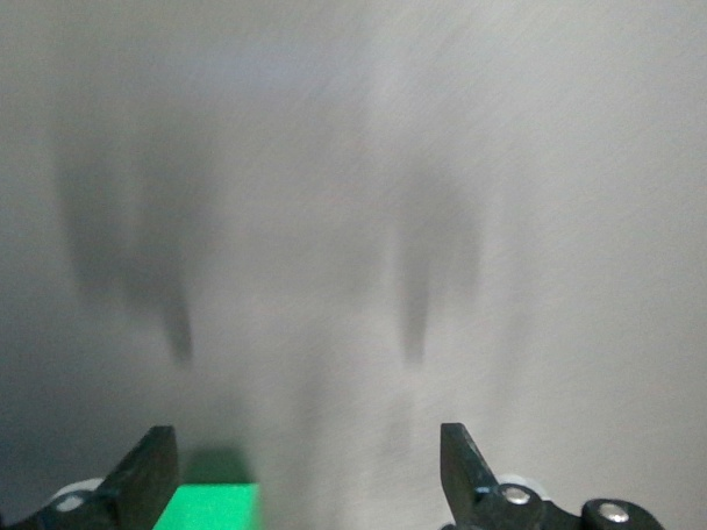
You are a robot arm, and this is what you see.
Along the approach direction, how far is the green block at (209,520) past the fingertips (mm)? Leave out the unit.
8
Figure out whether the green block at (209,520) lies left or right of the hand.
left
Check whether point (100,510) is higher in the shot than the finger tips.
no
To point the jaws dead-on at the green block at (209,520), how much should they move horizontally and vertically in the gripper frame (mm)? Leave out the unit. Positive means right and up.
[-40, -31]
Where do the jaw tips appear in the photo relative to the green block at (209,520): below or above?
above
